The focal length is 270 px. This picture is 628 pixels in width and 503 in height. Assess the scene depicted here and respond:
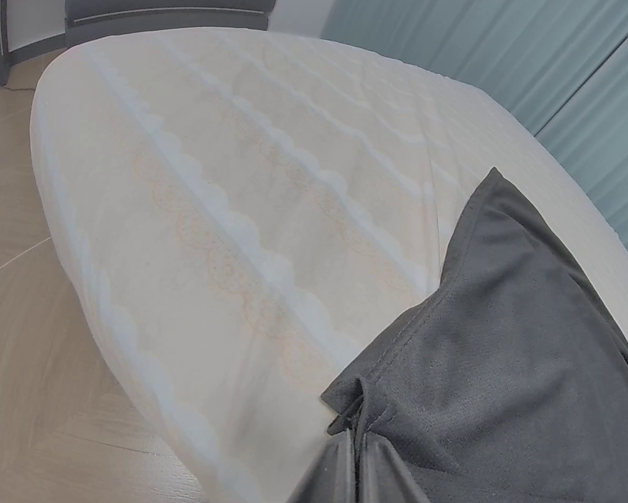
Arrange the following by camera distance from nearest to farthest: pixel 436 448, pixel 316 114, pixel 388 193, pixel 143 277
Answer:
1. pixel 436 448
2. pixel 143 277
3. pixel 388 193
4. pixel 316 114

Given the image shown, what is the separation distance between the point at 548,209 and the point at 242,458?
21.50 inches

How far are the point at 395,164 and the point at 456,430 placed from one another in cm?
21.0

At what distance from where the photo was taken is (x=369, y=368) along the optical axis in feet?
0.378

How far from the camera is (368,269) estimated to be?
154 millimetres

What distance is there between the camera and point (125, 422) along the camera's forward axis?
0.369m

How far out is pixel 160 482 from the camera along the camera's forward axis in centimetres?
33.0

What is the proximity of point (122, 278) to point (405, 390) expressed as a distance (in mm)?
142

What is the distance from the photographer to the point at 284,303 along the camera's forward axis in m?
0.129

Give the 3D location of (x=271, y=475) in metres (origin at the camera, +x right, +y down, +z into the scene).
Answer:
(-0.020, 0.087, 0.087)

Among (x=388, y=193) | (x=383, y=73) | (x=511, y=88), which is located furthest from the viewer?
(x=511, y=88)

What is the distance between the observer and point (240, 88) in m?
0.238

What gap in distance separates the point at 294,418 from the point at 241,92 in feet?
0.836

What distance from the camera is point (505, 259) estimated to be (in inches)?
7.74

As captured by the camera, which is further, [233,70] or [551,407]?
[233,70]

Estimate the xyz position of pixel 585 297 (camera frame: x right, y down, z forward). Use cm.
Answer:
(33.0, 4.3, 23.3)

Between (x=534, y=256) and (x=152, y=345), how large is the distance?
1.060 ft

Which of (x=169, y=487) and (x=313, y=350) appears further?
(x=169, y=487)

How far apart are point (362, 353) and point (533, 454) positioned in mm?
128

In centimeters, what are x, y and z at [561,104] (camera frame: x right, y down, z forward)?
(118.1, -80.8, 97.6)

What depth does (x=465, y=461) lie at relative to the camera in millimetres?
93

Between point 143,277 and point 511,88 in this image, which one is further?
point 511,88

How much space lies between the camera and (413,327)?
0.131m
